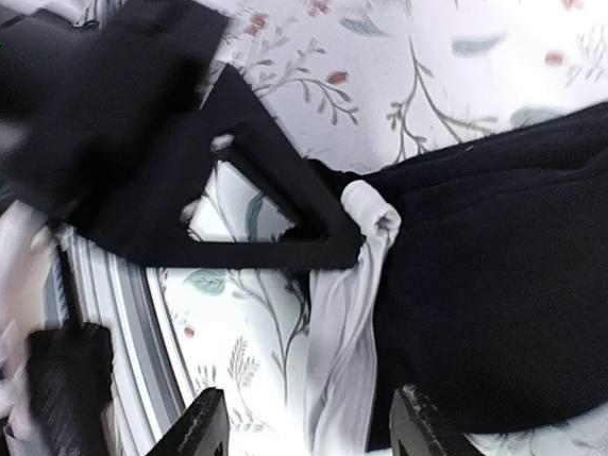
1. Is point column 567, row 56 nearer the camera than point column 173, row 275 is? True or false?
True
2. Give the depth of point column 145, row 93 relative to the camera. Use mm. A rough figure will do. Say it as you would aloud.
Sixty-five millimetres
3. Point column 307, row 276 — depth, in mm? A rough figure will do. Say it as you would aloud.
One hundred fifty-six millimetres
4. How far is point column 306, row 245 from where the picture was taken, in mm? A rough figure will do. Say it as you would aloud.
One hundred seventeen millimetres
5. If you measured from the camera, would point column 51, row 206 or point column 29, row 6 be closer?
Point column 51, row 206
6. Quick check: how far is point column 307, row 276 from point column 306, row 245, in mm? A rough figure will do. Say it as you would aloud.
Forty-three millimetres
